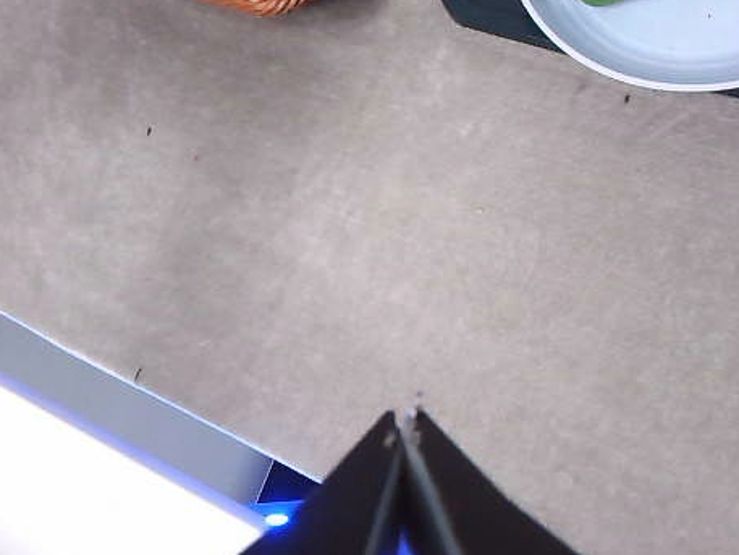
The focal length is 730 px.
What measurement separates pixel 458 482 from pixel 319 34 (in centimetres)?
39.5

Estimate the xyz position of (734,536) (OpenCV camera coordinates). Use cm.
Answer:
(16.8, 11.9, 32.8)

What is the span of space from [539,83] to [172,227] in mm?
241

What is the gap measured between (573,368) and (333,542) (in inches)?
11.89

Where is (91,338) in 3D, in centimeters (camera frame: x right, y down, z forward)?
(-17.9, 4.0, 48.0)

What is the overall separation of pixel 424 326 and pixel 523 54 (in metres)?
0.160

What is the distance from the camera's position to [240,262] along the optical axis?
448 mm

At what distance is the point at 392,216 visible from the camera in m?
0.416

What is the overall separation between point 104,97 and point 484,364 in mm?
317

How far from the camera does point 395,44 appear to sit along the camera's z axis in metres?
0.431

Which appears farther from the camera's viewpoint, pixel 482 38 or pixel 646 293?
pixel 482 38

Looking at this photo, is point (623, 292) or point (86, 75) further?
point (86, 75)

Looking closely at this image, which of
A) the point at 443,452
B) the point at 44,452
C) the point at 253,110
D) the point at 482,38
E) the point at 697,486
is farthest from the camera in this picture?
the point at 44,452

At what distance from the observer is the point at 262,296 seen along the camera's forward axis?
0.439 meters

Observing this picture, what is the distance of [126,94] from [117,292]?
13.3cm

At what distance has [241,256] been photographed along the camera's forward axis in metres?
0.449

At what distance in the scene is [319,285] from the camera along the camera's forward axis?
1.399ft

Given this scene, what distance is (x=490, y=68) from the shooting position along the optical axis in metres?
0.407

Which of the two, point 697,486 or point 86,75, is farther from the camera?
point 86,75

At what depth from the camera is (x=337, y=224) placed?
0.428m

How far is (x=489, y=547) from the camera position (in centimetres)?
8.3

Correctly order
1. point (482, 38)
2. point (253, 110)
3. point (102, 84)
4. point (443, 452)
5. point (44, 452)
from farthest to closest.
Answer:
point (44, 452)
point (102, 84)
point (253, 110)
point (482, 38)
point (443, 452)

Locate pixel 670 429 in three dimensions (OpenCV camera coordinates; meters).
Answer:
(0.145, 0.073, 0.345)
